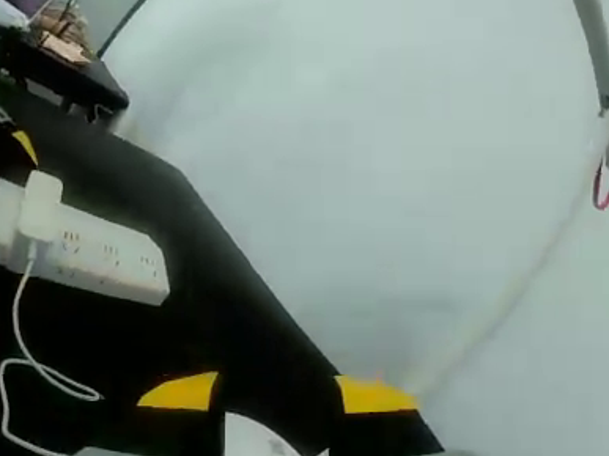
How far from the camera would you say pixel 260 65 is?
857mm

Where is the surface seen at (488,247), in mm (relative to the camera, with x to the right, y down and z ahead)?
(273, 29, 439)

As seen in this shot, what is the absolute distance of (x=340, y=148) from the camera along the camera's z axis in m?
0.631

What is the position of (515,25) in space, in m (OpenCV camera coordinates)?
(0.444, -0.409, 0.489)

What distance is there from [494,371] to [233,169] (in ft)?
2.239

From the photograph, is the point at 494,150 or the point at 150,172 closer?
the point at 494,150

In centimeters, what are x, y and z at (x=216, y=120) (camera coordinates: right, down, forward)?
(-24.4, -30.4, 87.8)

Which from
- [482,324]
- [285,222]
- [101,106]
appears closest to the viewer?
[482,324]

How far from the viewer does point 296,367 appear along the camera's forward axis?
1.405ft

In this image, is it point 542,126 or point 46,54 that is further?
point 46,54

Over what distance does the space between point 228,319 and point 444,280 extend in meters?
0.313

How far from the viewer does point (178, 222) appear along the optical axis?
0.564 meters

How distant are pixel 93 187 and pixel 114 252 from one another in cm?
20.3

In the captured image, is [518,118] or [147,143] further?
[147,143]

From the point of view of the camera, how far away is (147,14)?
1732 mm

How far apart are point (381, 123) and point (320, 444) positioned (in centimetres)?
53.6

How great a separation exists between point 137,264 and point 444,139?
0.499m

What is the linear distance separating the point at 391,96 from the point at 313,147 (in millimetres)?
189

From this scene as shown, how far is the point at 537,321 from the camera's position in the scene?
0.371 meters

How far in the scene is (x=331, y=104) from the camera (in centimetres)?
67.8

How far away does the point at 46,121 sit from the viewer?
46.0 cm

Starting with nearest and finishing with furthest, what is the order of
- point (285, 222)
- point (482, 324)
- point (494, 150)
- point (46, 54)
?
point (482, 324) → point (494, 150) → point (285, 222) → point (46, 54)

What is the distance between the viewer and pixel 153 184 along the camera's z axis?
628 millimetres
